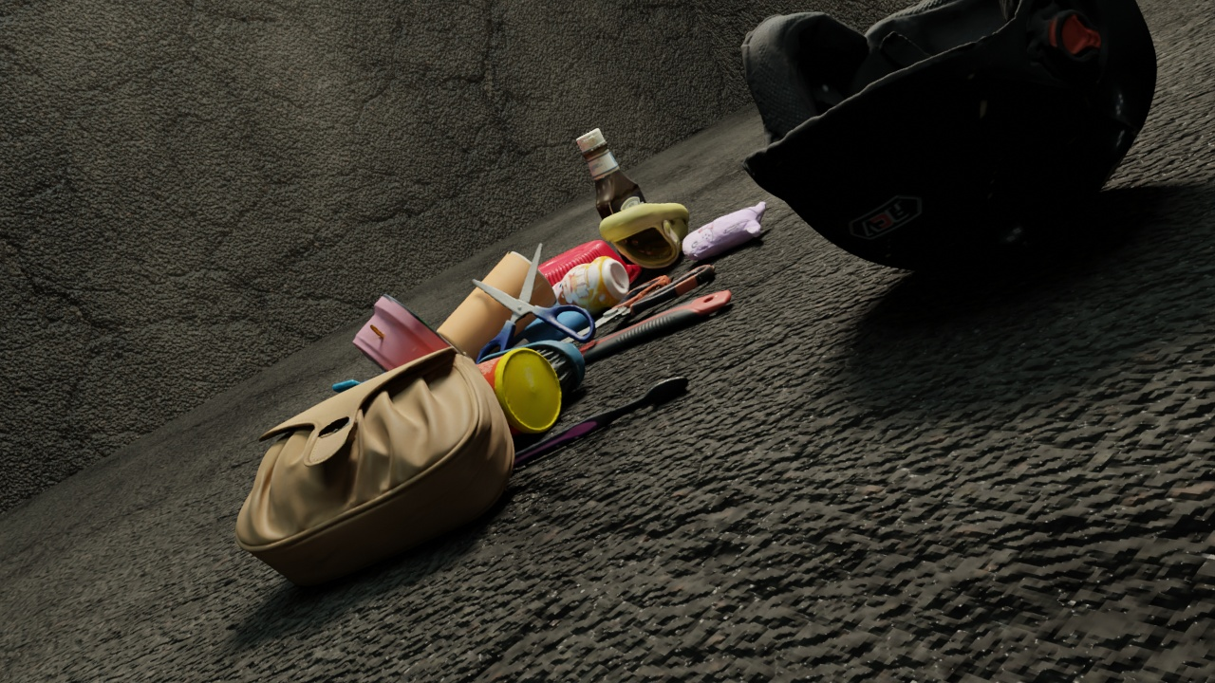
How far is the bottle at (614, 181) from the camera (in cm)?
122.8
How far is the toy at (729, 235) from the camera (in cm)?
103.2
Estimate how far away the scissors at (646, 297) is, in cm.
94.1
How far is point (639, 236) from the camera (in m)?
1.089
